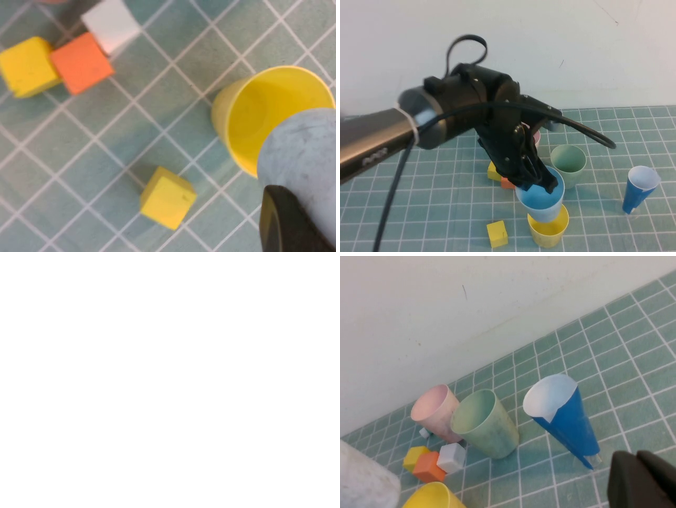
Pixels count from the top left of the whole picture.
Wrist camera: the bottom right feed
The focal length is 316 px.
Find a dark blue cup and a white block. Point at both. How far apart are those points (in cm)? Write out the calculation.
Dark blue cup: pixel (566, 414), depth ≈ 31.2 cm
White block: pixel (451, 456), depth ≈ 49.9 cm
Difference in the image plane ≈ 16.6 cm
Depth difference = 49.9 − 31.2 = 18.7 cm
Total distance = √(difference in the image plane² + depth difference²) = √(16.6² + 18.7²) = 25.0 cm
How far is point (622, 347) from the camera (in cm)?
51.0
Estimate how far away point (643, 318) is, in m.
0.531
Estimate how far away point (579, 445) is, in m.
0.352
